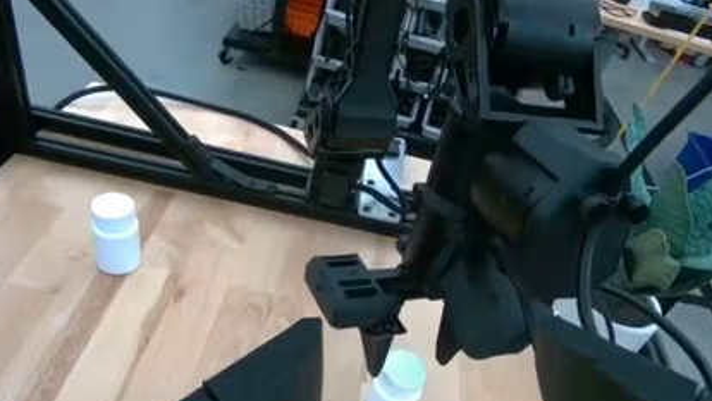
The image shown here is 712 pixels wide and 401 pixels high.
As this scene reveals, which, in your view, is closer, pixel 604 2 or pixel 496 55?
pixel 496 55

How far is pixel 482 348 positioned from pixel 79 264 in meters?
0.399

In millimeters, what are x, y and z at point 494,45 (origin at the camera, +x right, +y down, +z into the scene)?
(69, -77, 282)

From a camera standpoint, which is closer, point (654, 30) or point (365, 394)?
point (365, 394)

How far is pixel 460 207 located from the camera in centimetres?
32.5

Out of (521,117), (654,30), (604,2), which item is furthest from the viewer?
(604,2)

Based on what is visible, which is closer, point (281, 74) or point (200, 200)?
point (200, 200)

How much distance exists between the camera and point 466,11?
0.951 feet

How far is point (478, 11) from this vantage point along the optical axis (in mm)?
283

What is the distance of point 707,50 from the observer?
1.923m

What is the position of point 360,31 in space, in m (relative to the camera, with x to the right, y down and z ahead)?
(0.004, -0.149, 0.508)

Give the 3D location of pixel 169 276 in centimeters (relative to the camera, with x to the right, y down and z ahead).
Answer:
(-18.1, 7.4, 54.1)

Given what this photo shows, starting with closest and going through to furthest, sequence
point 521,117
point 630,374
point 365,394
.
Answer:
point 630,374 < point 521,117 < point 365,394

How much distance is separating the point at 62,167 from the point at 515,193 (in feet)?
1.814

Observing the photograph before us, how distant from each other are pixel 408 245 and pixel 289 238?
27.7cm

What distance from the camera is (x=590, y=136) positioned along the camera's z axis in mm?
294

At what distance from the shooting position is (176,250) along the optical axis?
570 millimetres

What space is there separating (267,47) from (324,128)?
7.564 ft

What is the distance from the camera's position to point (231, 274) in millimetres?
559

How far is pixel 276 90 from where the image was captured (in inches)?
102.90

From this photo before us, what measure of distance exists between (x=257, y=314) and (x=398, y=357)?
0.160m

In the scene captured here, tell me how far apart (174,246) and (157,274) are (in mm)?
42

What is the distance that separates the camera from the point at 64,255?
0.537 meters
